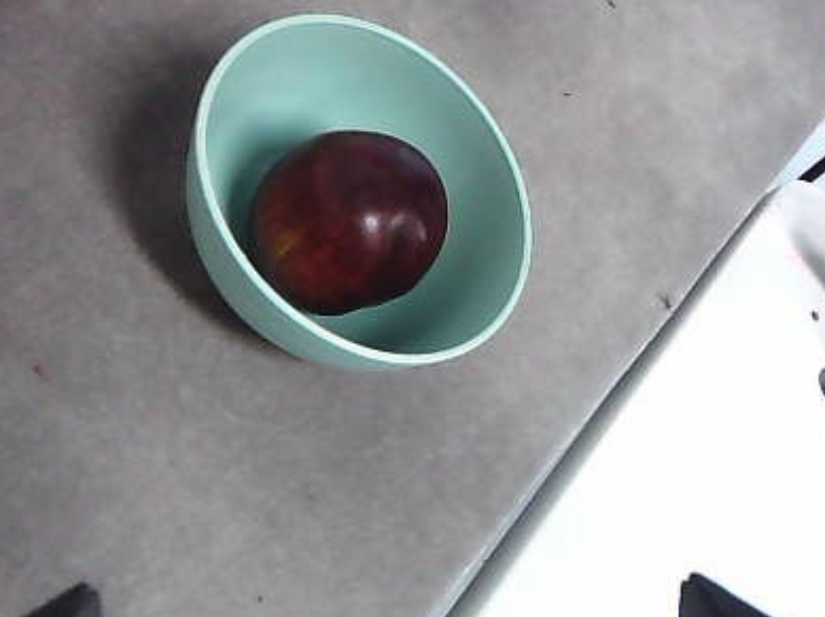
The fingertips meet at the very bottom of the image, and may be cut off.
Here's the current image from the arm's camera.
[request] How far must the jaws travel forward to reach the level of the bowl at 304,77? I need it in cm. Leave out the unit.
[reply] 25
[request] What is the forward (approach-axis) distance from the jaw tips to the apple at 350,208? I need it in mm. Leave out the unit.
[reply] 188
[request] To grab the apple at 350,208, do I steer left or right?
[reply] left
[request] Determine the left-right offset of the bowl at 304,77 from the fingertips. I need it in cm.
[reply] 3 left
